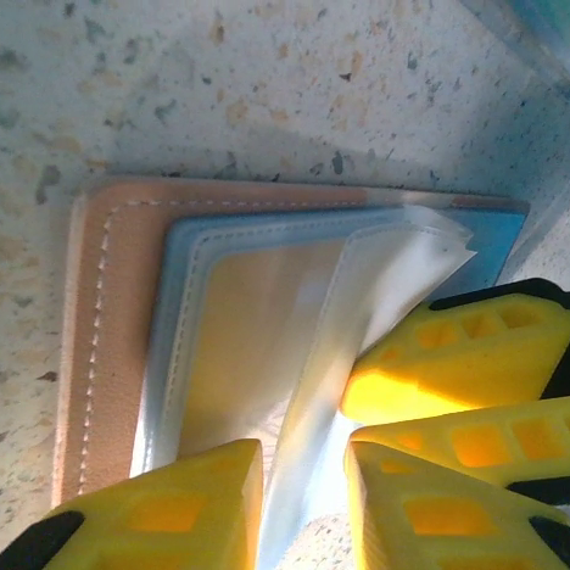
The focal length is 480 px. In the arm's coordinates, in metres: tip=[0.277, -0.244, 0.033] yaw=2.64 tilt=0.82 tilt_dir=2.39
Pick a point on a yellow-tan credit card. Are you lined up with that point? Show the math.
Yellow-tan credit card: at (244, 324)
Spot straight below the gripper: (253, 420)
Gap right in the picture ≈ 0.000 m
Gap up in the picture ≈ 0.026 m
Picture right, in the arm's axes = (cos(yaw), sin(yaw)) = (cos(2.64), sin(2.64)) = (-0.877, 0.481)
Picture up, in the arm's axes = (-sin(yaw), cos(yaw)) = (-0.481, -0.877)
Move = gap right · picture right + gap up · picture up = 0.000 · (-0.877, 0.481) + 0.026 · (-0.481, -0.877) = (-0.013, -0.023) m
Goal = tip + move = (0.277, -0.244) + (-0.013, -0.023) = (0.264, -0.267) m
Distance to move = √((-0.013)² + (-0.023)²) = 0.026 m
Lined up (within 0.02 m)? 0.026 ≥ 0.02, so no
